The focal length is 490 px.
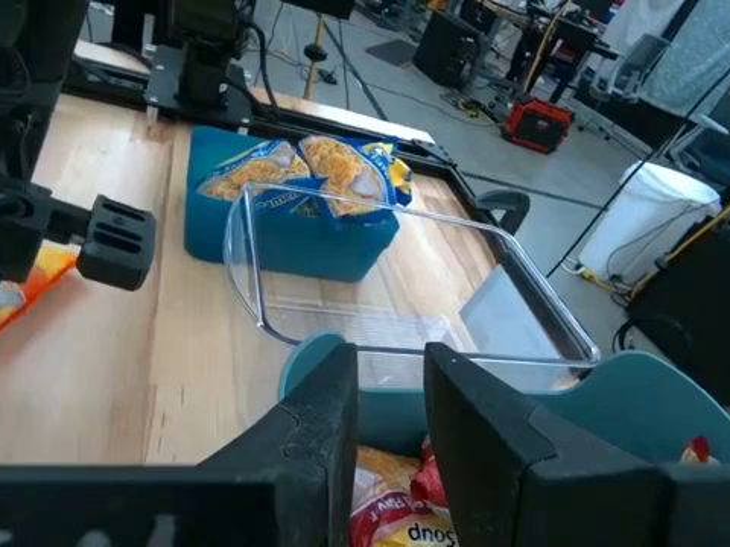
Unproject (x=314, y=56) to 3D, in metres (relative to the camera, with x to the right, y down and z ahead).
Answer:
(-0.131, -0.553, 1.253)

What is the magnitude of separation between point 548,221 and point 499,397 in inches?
114.23

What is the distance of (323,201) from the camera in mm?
393

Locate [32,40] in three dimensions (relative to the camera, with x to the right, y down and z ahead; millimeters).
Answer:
(-129, -91, 187)

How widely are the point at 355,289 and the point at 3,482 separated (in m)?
0.42

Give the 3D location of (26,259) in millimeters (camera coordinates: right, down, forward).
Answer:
(-147, -6, 208)

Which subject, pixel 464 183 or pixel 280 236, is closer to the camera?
pixel 280 236

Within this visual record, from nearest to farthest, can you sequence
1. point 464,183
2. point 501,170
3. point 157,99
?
point 157,99 < point 464,183 < point 501,170

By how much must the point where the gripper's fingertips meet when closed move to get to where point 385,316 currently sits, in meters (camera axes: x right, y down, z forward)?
(0.011, 0.020, 0.335)

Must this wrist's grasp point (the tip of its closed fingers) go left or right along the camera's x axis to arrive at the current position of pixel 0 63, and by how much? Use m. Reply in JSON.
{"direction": "left", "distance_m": 0.146}

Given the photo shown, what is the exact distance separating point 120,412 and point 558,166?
381.7cm

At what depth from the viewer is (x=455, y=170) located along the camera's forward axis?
731 mm

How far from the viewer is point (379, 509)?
0.761ft

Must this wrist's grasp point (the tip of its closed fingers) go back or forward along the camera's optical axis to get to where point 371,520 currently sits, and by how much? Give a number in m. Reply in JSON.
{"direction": "forward", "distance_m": 0.119}

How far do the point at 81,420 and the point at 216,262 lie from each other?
0.18m

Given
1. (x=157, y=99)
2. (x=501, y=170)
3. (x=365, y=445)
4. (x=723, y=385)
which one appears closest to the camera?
(x=365, y=445)

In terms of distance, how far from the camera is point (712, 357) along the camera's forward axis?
6.480ft

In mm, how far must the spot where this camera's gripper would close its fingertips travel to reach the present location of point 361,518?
154

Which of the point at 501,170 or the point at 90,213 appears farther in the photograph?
the point at 501,170

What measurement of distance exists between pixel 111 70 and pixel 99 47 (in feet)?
0.31

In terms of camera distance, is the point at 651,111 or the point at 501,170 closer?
the point at 501,170

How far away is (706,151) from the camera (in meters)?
3.43

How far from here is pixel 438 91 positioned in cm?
404.6

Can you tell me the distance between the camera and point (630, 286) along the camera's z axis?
98.37 inches

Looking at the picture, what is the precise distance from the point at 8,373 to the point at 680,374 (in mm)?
406

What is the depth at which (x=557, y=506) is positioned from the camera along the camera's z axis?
0.05 meters

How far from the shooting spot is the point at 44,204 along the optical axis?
0.21 m
